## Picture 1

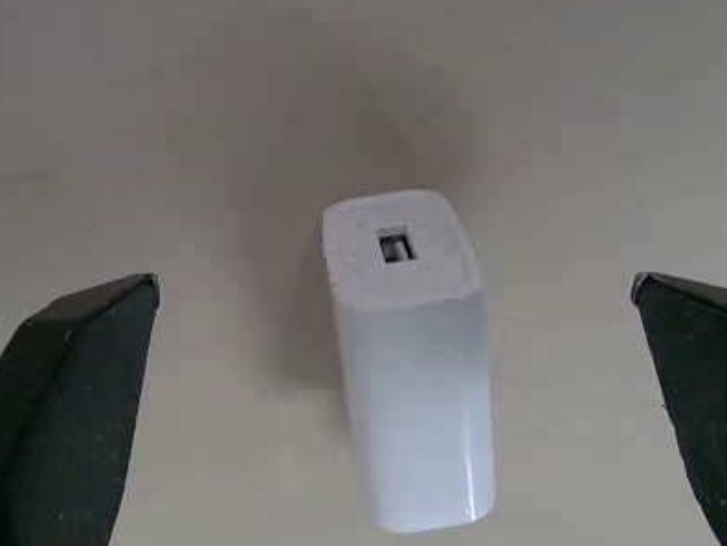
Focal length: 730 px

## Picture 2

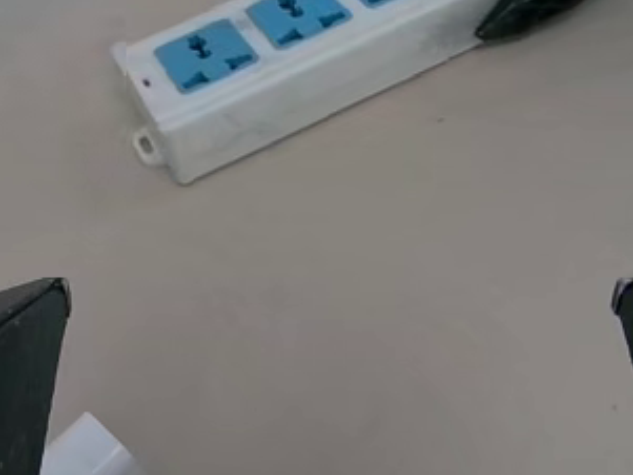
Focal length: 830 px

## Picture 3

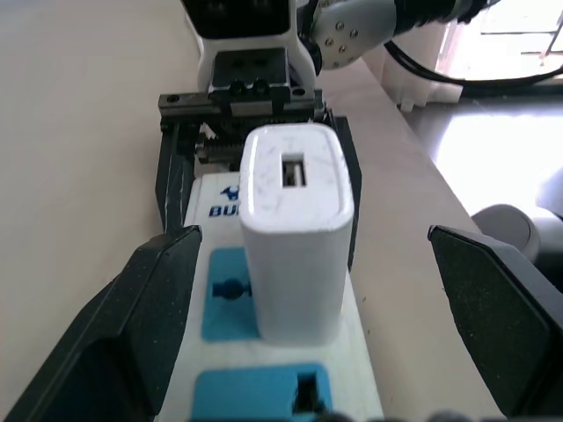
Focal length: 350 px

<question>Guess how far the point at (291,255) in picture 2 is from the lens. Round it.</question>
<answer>roughly 30 cm</answer>
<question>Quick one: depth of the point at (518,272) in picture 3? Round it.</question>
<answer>roughly 7 cm</answer>
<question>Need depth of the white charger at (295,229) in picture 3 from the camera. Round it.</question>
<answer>roughly 8 cm</answer>
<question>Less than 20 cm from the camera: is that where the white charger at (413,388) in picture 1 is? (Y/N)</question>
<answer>Y</answer>
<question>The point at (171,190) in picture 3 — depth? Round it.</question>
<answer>roughly 17 cm</answer>
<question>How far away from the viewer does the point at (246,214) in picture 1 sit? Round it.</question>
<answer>roughly 13 cm</answer>
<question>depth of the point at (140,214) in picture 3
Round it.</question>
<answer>roughly 19 cm</answer>
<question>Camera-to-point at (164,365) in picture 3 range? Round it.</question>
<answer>roughly 7 cm</answer>
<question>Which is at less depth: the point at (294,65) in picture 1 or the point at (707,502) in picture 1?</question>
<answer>the point at (707,502) in picture 1</answer>
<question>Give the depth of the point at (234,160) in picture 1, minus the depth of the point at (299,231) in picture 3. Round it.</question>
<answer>4 cm</answer>
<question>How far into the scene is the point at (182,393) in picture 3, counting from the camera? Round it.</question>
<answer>roughly 10 cm</answer>
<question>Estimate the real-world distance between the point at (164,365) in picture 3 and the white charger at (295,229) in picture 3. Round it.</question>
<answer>roughly 4 cm</answer>
